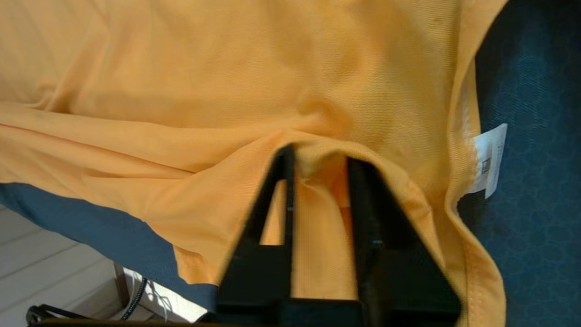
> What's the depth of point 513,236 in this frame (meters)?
0.12 m
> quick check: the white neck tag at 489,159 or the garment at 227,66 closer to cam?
the white neck tag
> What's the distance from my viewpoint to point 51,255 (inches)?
48 in
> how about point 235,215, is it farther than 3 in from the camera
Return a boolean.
true
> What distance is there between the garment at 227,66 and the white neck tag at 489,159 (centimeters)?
12 cm
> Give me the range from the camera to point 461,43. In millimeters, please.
103 mm
